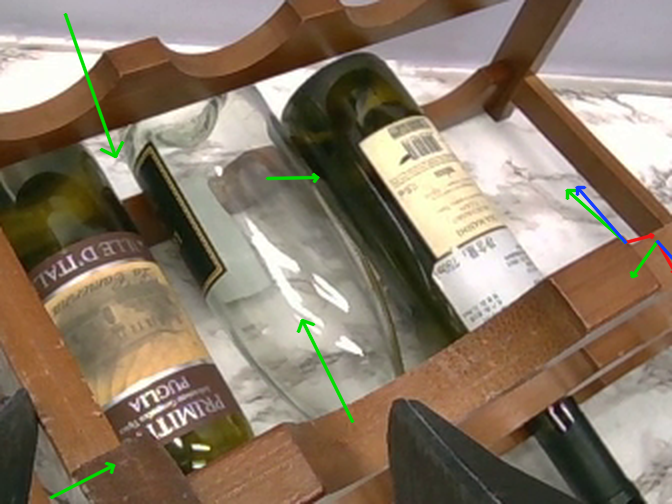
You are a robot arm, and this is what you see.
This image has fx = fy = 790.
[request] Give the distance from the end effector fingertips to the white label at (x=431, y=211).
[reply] 11.6 in from the fingertips.
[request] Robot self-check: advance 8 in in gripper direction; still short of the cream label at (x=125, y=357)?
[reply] no
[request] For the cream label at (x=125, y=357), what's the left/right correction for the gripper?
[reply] About 1.8 in to the left, I think.
